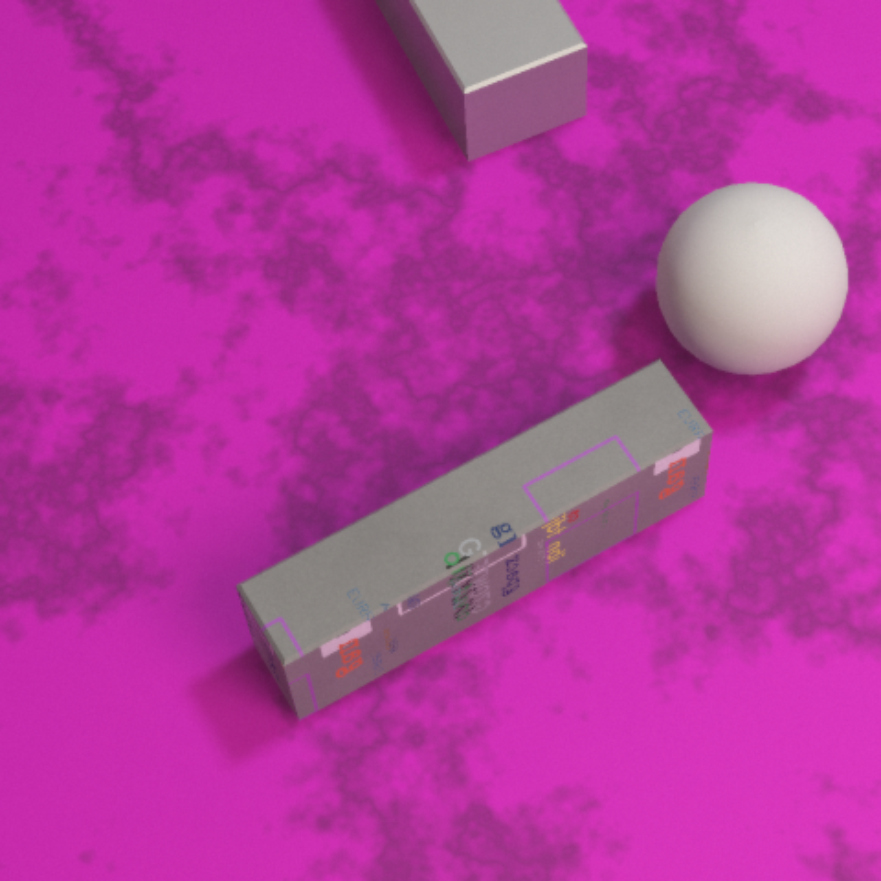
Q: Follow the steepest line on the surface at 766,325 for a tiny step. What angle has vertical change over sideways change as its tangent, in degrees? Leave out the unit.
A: 62
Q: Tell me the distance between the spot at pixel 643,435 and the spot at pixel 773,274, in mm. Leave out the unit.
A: 42
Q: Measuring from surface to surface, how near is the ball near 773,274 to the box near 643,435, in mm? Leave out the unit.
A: 12
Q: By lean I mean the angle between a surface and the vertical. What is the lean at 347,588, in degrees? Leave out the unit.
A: 90
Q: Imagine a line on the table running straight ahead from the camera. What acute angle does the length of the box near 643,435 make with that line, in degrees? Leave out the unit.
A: 65
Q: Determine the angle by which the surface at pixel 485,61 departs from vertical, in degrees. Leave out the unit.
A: 90
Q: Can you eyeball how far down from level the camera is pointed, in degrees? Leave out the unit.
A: 61
